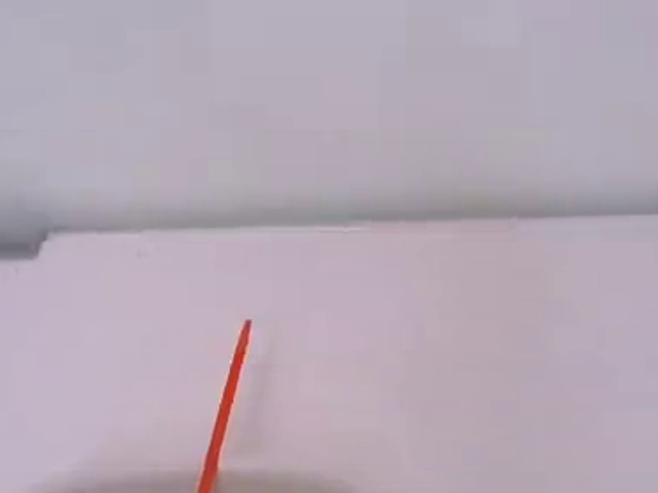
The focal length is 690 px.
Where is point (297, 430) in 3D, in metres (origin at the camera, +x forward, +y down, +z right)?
(0.401, 0.109, -0.019)

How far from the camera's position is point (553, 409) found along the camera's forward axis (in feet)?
1.350

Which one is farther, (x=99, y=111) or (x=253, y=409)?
(x=99, y=111)

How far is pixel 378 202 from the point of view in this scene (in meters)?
0.571

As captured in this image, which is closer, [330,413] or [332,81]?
[330,413]

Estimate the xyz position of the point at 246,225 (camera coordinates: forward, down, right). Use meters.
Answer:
(0.578, -0.017, -0.069)

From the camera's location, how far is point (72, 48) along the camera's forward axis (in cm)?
48.9

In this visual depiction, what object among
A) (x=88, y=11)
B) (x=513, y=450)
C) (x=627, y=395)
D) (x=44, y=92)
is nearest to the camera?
(x=513, y=450)

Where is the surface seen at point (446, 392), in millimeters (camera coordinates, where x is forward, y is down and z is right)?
(422, 91, 73)

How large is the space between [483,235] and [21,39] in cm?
36.4

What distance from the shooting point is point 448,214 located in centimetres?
58.1

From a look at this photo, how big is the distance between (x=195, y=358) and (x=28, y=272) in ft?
0.537

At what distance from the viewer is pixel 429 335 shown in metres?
0.461

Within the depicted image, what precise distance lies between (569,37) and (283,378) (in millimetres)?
309

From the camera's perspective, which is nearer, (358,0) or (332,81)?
(358,0)

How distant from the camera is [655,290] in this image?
1.615ft

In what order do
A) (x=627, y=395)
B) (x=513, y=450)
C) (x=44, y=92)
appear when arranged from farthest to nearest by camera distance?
(x=44, y=92) → (x=627, y=395) → (x=513, y=450)

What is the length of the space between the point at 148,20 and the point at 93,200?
157mm

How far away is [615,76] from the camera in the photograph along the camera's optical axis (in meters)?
0.515

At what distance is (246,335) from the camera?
454 millimetres

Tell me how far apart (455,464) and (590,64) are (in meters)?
0.307

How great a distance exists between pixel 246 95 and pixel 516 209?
24.0 centimetres

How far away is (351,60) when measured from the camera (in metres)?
0.501
